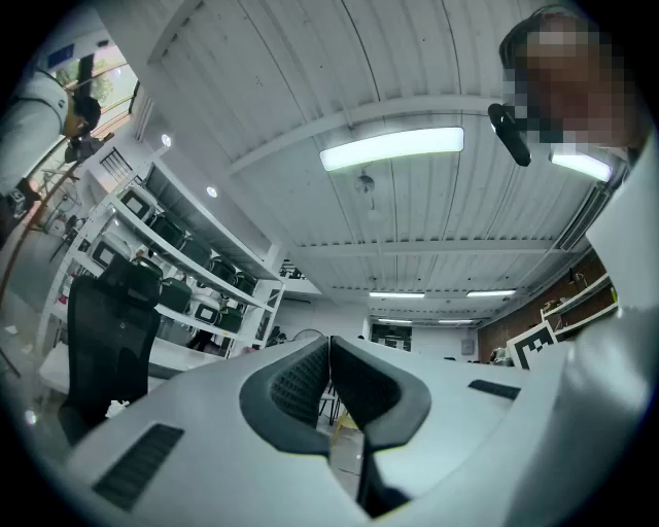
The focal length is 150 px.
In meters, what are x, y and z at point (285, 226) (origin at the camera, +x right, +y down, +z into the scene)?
(-0.961, -0.709, 3.091)

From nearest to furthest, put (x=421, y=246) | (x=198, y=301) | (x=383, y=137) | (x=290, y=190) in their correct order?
(x=383, y=137), (x=198, y=301), (x=290, y=190), (x=421, y=246)

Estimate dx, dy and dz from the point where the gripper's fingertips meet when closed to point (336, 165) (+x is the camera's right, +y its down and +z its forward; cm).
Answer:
(2.9, -101.2, 129.6)

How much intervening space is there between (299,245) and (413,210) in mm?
2491

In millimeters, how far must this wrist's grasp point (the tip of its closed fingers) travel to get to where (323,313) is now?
6817

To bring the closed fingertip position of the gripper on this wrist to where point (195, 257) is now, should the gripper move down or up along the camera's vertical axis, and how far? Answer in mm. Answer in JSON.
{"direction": "up", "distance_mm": 87}

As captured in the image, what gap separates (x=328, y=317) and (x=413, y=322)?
169.25 inches

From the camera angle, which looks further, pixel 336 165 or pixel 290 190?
pixel 290 190

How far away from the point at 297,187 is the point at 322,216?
66.5 cm

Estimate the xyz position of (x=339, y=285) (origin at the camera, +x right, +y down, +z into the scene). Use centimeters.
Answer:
(22.7, 80.9, 510.7)

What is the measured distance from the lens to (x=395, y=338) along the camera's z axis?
7.35 meters

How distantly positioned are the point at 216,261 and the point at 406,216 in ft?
8.75

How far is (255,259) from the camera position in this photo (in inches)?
73.05

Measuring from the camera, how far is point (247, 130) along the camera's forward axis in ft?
4.88

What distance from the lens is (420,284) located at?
13.182 feet

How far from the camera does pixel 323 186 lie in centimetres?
213.2

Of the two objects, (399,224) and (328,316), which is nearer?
(399,224)

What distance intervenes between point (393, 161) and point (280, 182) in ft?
5.37

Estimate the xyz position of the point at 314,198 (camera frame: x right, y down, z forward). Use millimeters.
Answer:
(-281, -996, 2338)

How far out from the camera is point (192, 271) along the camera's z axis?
4.494ft

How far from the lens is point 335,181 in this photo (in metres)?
2.03

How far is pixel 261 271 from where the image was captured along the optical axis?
2162mm

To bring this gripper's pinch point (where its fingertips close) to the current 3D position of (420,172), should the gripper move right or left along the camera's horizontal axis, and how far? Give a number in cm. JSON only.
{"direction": "right", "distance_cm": 110.0}

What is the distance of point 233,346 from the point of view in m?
2.03

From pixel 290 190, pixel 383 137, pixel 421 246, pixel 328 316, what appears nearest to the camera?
pixel 383 137

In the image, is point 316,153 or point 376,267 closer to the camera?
point 316,153

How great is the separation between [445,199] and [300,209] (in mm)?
2301
